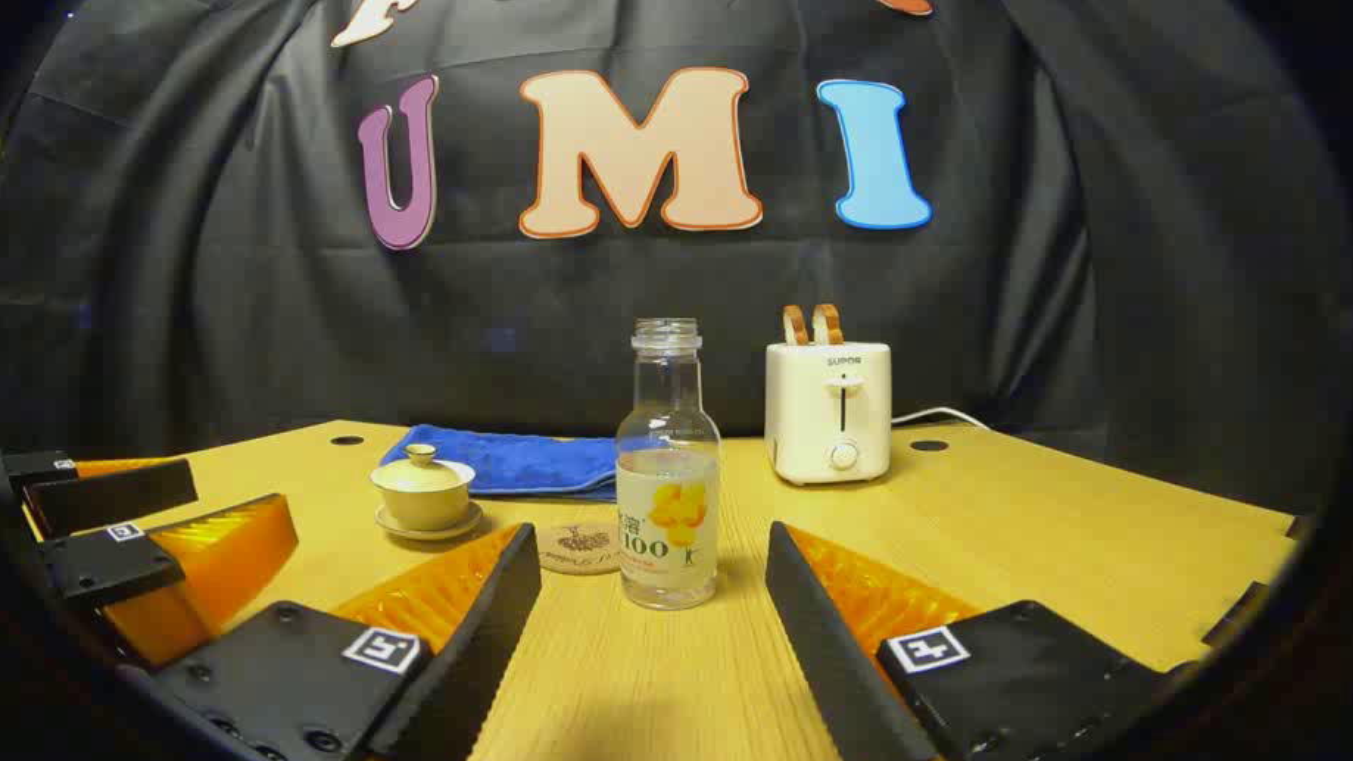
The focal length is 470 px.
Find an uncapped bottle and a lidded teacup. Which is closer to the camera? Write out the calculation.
Uncapped bottle: at (670, 471), depth ≈ 24.1 cm
Lidded teacup: at (424, 495), depth ≈ 30.1 cm
Comparison: 24.1 < 30.1
Closer to the camera: uncapped bottle
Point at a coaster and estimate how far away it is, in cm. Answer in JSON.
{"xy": [577, 546], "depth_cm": 32.8}
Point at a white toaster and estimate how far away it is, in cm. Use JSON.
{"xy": [831, 409], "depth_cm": 45.1}
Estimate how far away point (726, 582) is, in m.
0.28
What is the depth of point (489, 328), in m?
0.72
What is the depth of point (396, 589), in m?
0.09
